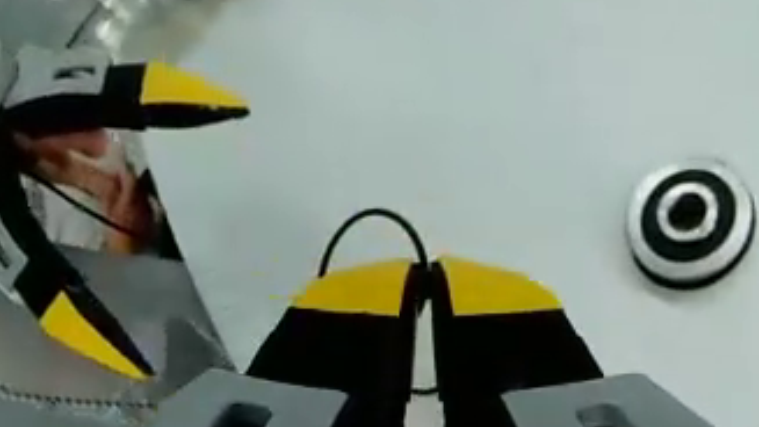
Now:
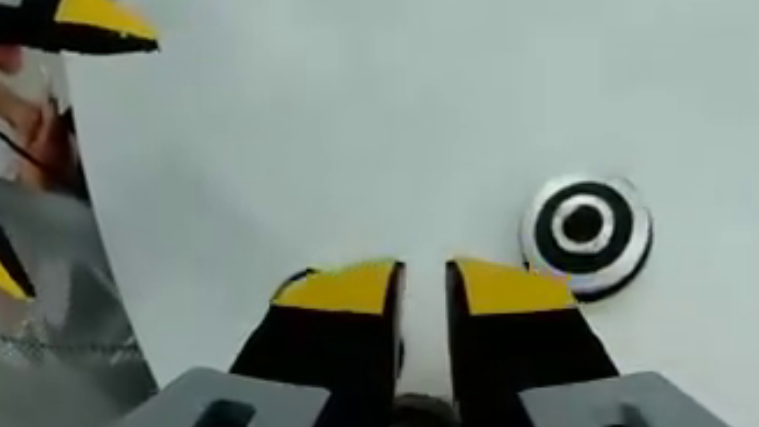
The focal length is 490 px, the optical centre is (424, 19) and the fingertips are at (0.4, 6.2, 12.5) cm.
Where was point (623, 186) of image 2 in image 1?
[722, 170]
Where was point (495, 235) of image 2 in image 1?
[600, 236]
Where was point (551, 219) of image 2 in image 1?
[656, 211]
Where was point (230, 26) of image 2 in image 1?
[303, 73]
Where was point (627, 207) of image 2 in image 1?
[729, 190]
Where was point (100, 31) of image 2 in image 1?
[189, 106]
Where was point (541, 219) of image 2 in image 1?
[646, 212]
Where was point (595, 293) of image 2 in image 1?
[702, 279]
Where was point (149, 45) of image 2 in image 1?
[240, 112]
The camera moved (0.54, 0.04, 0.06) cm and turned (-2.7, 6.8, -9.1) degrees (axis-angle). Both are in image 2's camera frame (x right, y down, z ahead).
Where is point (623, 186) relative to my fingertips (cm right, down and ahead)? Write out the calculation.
Same point in image 1: (722, 170)
Lens distortion: too large to triangulate
Estimated depth ≈ 13.9 cm
Right of the camera ≈ 6.3 cm
Down from the camera ≈ 5.3 cm
Offset = (right, down, depth) − fingertips = (6.3, 5.3, 13.9) − (0.4, 6.2, 12.5) = (5.9, -0.9, 1.4) cm
Would the fingertips close on that exact spot? no
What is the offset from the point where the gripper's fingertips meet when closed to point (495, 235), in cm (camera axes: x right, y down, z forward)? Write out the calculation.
Same point in image 1: (600, 236)
Lens distortion: too large to triangulate
Estimated depth ≈ 16.3 cm
Right of the camera ≈ 2.6 cm
Down from the camera ≈ 7.8 cm
Offset = (right, down, depth) − fingertips = (2.6, 7.8, 16.3) − (0.4, 6.2, 12.5) = (2.2, 1.6, 3.8) cm
Would the fingertips close on that exact spot? no
